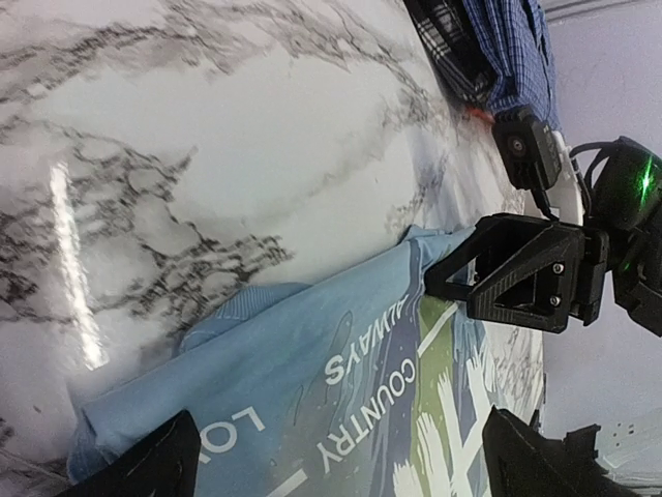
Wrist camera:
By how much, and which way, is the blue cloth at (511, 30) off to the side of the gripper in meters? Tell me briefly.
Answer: From here, 0.155 m right.
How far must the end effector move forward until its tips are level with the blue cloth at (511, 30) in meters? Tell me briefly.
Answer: The blue cloth at (511, 30): 0.243 m.
